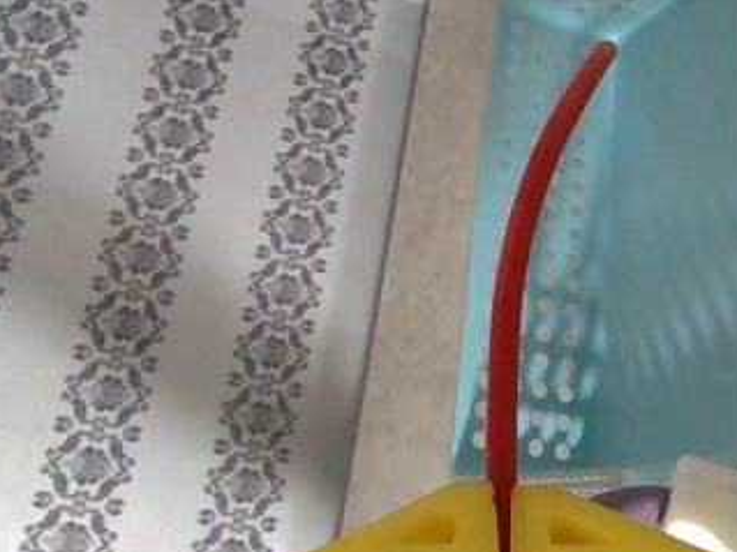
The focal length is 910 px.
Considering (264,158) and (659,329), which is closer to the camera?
(659,329)

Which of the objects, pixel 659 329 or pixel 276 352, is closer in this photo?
pixel 659 329

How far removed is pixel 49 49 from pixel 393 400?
1.417ft

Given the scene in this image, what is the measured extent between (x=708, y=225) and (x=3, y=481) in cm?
60.2

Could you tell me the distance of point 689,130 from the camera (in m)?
0.453

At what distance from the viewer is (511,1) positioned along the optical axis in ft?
1.684

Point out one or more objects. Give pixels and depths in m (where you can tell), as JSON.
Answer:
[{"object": "red cable", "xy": [507, 299]}, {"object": "blue basket", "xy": [654, 204], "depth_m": 0.469}]

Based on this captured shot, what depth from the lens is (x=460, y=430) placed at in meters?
0.452

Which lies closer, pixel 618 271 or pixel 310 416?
pixel 618 271

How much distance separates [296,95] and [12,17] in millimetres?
259

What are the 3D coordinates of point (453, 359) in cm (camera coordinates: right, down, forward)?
(6.3, 5.9, 66.6)

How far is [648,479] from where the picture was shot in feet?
1.001

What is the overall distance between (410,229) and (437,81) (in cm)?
14.1

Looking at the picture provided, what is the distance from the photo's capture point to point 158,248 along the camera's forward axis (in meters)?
0.844

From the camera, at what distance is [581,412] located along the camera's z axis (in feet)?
1.564

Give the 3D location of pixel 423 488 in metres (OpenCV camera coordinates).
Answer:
(0.041, 0.150, 0.666)

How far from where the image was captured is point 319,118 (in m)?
0.916

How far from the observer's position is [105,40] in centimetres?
84.6
